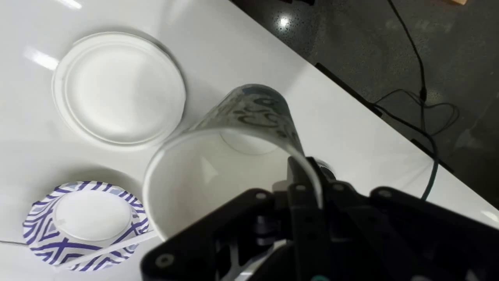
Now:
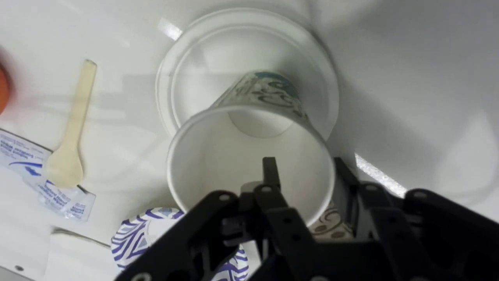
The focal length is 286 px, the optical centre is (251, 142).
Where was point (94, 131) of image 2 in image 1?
out of view
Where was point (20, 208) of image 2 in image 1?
out of view
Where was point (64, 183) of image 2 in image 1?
out of view
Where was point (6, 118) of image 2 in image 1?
out of view
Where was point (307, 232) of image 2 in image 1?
on the gripper
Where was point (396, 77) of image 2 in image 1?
[216, 72]
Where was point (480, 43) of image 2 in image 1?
[253, 50]
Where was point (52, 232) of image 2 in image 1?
out of view
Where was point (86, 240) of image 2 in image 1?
out of view
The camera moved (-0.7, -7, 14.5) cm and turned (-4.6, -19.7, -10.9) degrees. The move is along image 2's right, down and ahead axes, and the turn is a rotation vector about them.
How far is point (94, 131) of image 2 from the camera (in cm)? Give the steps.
In image 1: out of view, so can't triangulate
Estimated depth ≈ 27.8 cm
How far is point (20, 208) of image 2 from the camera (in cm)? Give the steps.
In image 1: out of view, so can't triangulate
Estimated depth ≈ 34.5 cm
